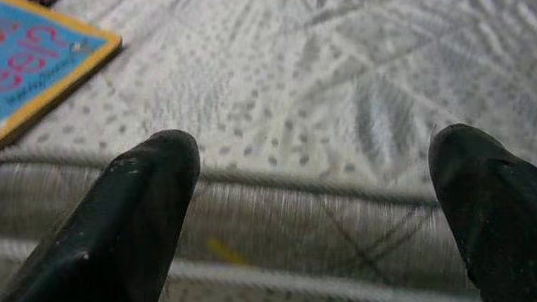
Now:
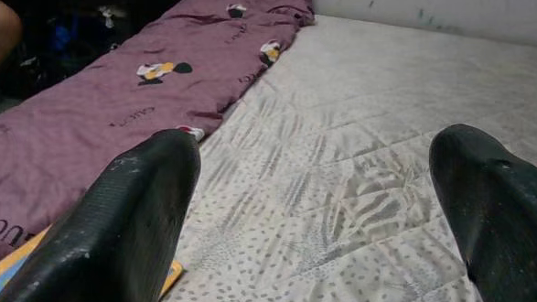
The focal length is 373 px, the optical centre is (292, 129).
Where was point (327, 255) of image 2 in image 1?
[315, 18]
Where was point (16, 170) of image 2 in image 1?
out of view
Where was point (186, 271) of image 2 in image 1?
[127, 46]
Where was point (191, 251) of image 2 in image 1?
[131, 29]
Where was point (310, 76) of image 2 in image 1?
out of view
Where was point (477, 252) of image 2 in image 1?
on the gripper
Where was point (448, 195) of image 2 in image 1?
on the gripper
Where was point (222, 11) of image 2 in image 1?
out of view
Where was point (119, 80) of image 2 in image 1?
out of view
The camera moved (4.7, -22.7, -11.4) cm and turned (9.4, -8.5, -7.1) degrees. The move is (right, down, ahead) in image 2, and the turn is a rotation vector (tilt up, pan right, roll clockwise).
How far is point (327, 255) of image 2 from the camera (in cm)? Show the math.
Match in image 1: (315, 18)
Lens distortion: small
Without the rotation = (315, 18) rotated by (-9.4, 8.5, 7.1) degrees = (379, 87)
Parallax in y = 87 − 255 = -168 px
Pixels from centre = 87 − 129 = -42 px
Depth = (focal length × move down − pixels from centre × move ahead) / parallax = (373 × (-22.7) − (-42) × (-11.4)) / (-168) = (-8467.1 − 478.8) / (-168) = -8945.9 / (-168) = 53.2 cm
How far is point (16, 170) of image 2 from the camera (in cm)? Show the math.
Match in image 1: out of view, so can't triangulate
Depth ≈ 59.7 cm
